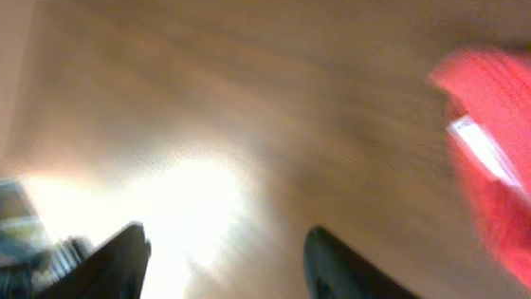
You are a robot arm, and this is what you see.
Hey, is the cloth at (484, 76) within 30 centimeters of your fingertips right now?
yes
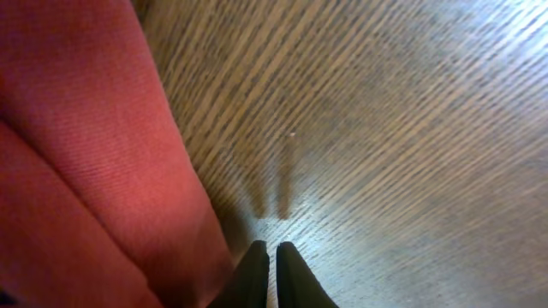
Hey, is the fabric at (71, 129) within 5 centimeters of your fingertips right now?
no
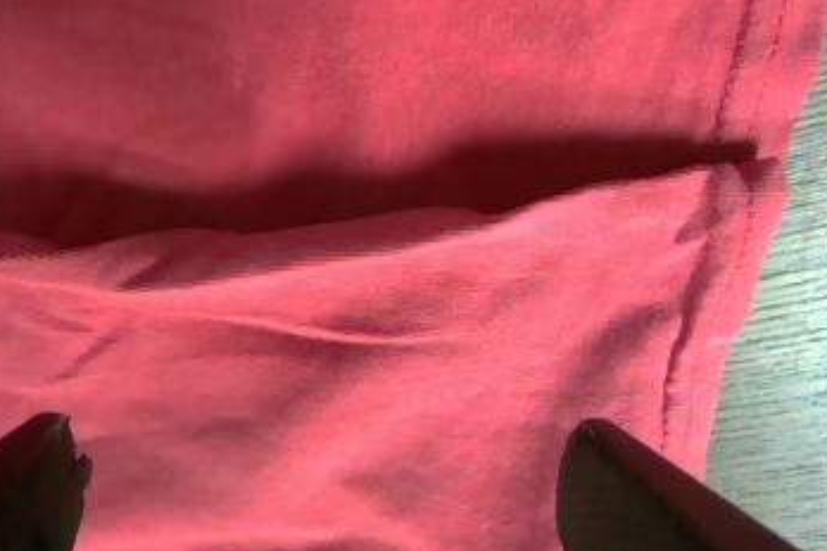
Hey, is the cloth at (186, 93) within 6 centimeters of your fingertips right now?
no
